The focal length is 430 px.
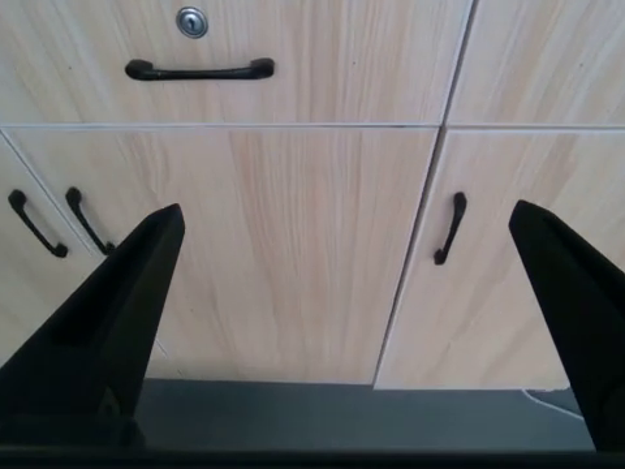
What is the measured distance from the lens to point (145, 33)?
34.1 centimetres

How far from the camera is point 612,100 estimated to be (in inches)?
14.72

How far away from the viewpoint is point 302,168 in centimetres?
45.6

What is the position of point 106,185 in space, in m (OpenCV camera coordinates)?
(-0.232, -0.055, 0.479)

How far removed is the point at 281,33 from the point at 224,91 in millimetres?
75

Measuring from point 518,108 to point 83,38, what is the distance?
38.2 centimetres

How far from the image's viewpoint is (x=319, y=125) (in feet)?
1.351

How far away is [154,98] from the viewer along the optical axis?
0.387 meters

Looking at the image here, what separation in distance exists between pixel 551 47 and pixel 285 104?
22.9cm

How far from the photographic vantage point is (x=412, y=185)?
0.466 meters

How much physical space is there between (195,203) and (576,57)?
15.93 inches

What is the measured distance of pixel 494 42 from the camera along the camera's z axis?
34.1 centimetres

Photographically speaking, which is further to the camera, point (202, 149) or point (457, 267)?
point (457, 267)

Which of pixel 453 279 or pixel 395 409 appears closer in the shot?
pixel 453 279

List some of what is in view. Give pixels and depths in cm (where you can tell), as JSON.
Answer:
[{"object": "long handle", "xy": [201, 74], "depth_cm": 34.7}, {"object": "little round lock", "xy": [189, 21], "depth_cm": 33.2}, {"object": "short door handle", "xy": [452, 228]}]

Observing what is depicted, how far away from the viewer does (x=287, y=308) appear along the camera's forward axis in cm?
70.2

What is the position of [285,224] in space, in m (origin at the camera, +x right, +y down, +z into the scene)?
(-0.033, -0.012, 0.528)

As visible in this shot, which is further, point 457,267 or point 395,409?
point 395,409
